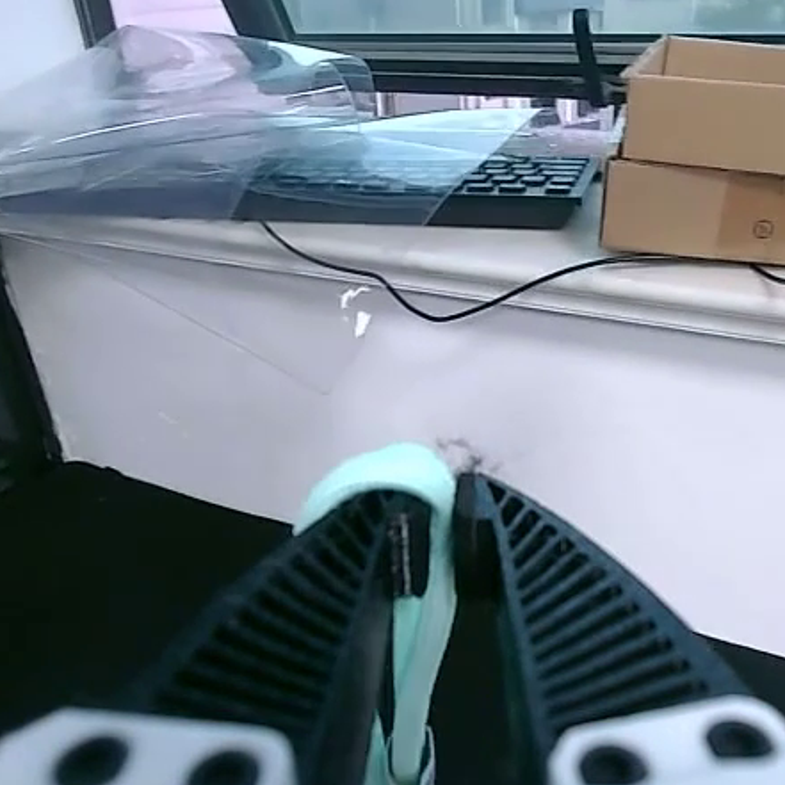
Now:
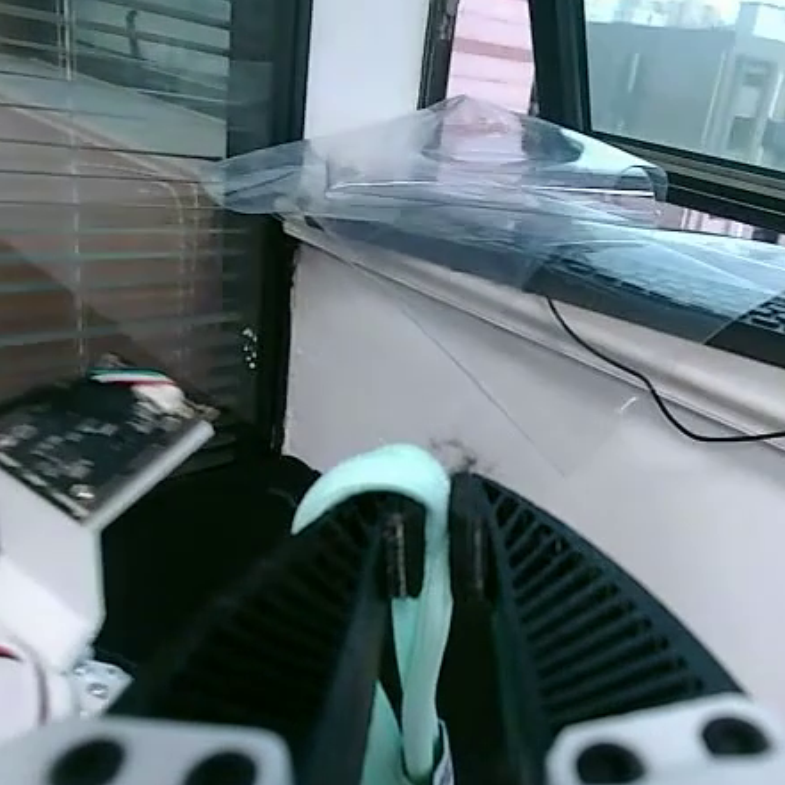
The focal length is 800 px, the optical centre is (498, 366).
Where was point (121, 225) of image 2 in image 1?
out of view
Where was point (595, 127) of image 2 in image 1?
[303, 30]
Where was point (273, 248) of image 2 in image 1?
out of view
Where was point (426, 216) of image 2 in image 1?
[112, 167]
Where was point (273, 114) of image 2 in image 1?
out of view
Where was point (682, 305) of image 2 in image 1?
[397, 192]
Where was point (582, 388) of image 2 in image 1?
[332, 303]
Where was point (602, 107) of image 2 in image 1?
[298, 7]
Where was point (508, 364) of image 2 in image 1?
[253, 300]
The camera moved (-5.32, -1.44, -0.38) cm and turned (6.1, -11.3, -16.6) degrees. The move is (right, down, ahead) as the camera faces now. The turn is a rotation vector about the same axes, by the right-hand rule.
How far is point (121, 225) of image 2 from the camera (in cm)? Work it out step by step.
Same point in image 1: out of view, so can't triangulate
Depth by eye ≈ 65.6 cm
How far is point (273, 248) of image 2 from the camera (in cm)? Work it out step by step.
Same point in image 1: out of view, so can't triangulate
Depth by eye ≈ 73.0 cm
